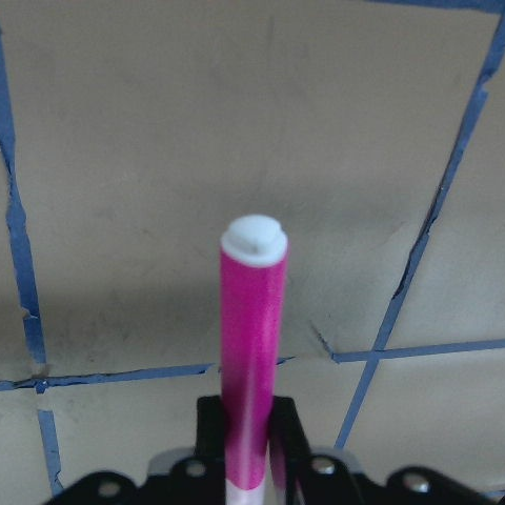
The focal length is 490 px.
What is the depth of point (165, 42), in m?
0.214
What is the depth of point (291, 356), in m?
0.349
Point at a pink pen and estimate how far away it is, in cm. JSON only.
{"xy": [255, 239], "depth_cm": 11.1}
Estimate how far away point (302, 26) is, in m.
0.221
